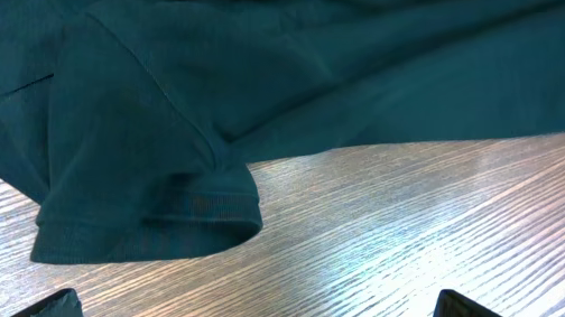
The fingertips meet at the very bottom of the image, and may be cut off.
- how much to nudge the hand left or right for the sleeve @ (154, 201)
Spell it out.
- left fifty-eight millimetres
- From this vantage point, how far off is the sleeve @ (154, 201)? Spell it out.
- one hundred ninety-nine millimetres
